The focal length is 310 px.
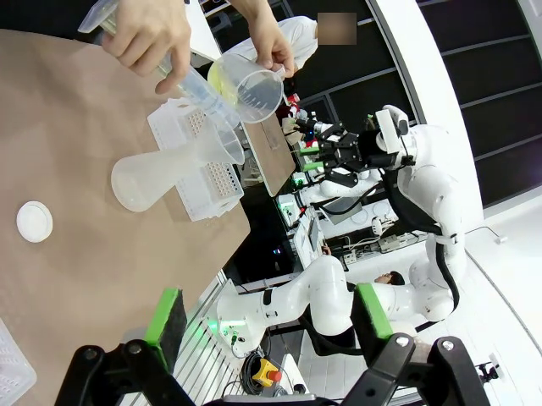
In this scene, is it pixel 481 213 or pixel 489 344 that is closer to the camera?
pixel 489 344

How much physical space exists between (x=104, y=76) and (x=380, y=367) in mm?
668

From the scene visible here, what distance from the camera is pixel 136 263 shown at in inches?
19.08

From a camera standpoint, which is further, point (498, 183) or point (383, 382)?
point (498, 183)

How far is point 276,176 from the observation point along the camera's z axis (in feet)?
6.675

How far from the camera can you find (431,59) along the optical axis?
3.524m

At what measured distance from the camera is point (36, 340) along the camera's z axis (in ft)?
0.861

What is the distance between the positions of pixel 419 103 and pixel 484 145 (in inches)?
47.90

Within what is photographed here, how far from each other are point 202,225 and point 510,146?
4870mm

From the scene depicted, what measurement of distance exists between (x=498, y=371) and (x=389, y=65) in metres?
4.070

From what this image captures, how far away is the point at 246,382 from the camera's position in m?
0.874

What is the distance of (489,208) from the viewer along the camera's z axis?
3914 mm

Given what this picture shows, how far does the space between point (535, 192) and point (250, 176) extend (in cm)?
444.9

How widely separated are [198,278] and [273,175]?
1.401m

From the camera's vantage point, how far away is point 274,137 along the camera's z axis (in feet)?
7.688

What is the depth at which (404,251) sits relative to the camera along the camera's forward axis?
4257mm

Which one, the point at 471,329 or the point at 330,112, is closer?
the point at 471,329

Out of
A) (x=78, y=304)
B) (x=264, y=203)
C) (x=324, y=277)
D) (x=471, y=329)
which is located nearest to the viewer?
(x=78, y=304)

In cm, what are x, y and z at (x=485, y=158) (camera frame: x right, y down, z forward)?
(321.9, -74.9, 375.2)

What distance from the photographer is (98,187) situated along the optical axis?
1.479 feet

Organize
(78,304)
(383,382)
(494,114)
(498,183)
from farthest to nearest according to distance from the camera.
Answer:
(498,183) → (494,114) → (78,304) → (383,382)

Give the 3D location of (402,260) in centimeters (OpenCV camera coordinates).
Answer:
(189.2, 73.4, 406.6)

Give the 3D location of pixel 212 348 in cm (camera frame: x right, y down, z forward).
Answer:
(-16.4, 40.4, 81.1)
